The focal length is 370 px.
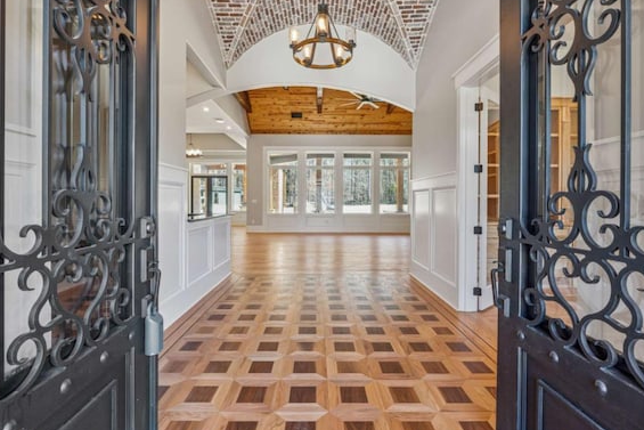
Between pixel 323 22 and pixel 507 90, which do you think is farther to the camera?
pixel 323 22

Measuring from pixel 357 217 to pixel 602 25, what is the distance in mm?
10613

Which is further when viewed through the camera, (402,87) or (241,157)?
(241,157)

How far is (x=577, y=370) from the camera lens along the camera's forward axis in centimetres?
100

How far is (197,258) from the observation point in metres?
3.89

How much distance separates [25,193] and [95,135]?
262mm

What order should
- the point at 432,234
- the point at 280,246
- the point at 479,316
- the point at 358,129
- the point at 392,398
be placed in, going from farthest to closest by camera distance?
1. the point at 358,129
2. the point at 280,246
3. the point at 432,234
4. the point at 479,316
5. the point at 392,398

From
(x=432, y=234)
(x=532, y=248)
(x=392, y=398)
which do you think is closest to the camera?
(x=532, y=248)

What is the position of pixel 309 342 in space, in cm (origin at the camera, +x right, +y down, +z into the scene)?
(-9, 98, 280)

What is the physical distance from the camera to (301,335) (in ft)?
9.66

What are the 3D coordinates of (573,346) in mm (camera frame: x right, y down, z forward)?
(721, 374, 1032)

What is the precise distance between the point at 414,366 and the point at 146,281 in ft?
5.81

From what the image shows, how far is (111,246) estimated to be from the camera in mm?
1185

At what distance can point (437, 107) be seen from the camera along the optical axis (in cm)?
421

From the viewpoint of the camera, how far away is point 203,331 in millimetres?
3055

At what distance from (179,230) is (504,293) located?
282cm

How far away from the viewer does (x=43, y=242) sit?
91cm

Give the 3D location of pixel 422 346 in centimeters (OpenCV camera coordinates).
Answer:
(76, 99, 274)

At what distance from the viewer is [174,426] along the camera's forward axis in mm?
1762

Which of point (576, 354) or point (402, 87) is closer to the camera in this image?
point (576, 354)

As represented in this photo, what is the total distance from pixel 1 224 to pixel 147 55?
853mm

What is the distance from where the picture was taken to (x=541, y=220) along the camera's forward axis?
46.2 inches

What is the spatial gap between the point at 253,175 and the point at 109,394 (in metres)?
10.7
